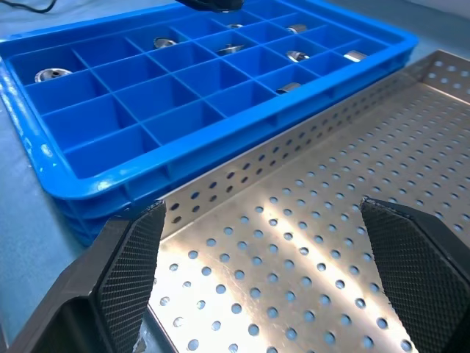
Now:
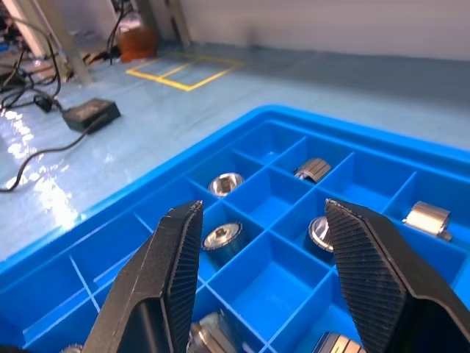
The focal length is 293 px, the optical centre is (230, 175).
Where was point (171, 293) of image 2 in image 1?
on the gripper
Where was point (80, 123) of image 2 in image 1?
out of view
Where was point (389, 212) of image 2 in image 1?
[335, 51]
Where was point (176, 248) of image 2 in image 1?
on the gripper
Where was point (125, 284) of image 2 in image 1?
on the gripper
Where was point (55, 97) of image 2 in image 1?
out of view
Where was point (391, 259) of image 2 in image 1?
on the gripper
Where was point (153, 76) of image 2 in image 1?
out of view
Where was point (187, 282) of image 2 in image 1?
on the gripper
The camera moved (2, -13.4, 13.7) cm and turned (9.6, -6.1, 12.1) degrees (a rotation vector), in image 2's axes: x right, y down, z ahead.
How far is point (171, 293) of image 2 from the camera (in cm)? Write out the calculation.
Match in image 1: it moves with the camera, so can't triangulate
Estimated depth ≈ 6.3 cm
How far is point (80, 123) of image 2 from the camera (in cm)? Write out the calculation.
Match in image 1: out of view, so can't triangulate
Estimated depth ≈ 48.1 cm
